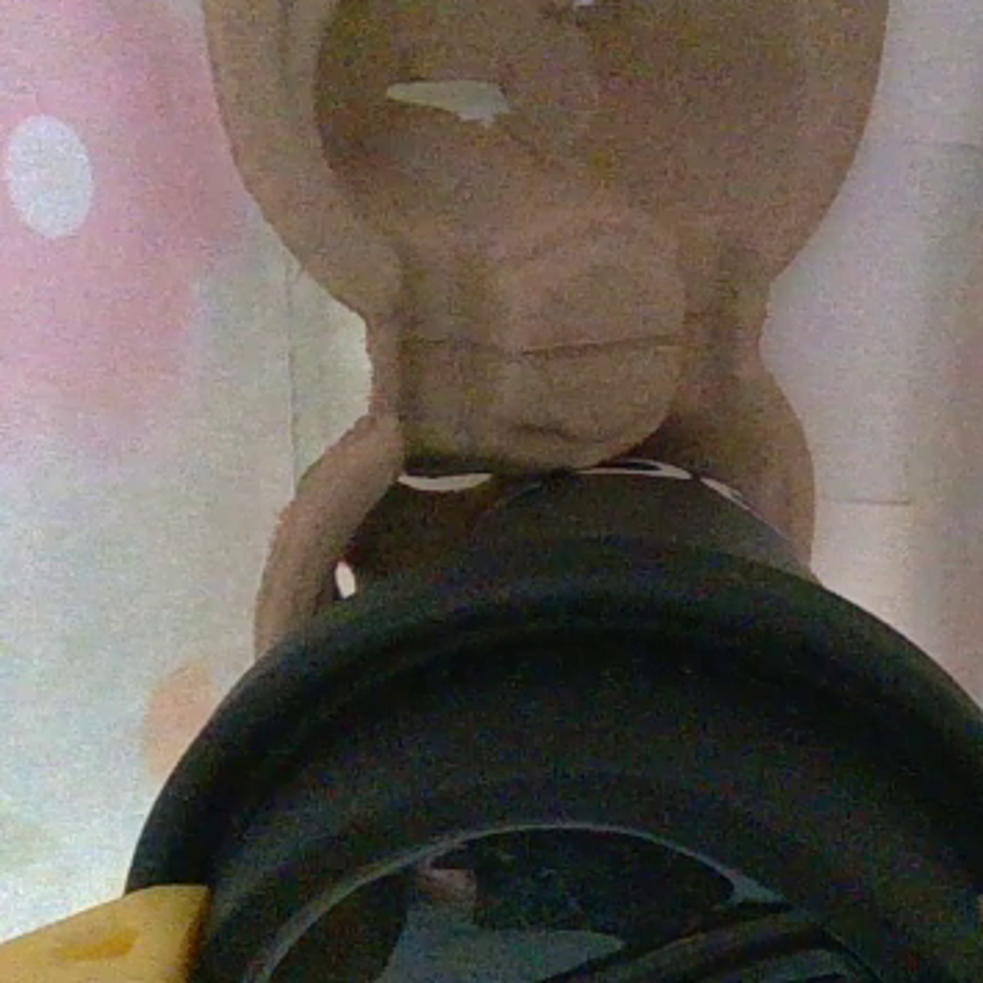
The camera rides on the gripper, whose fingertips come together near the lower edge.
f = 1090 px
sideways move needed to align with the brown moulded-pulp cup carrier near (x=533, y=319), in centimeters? 0.8 to the left
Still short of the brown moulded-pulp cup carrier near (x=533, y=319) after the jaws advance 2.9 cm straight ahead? Yes
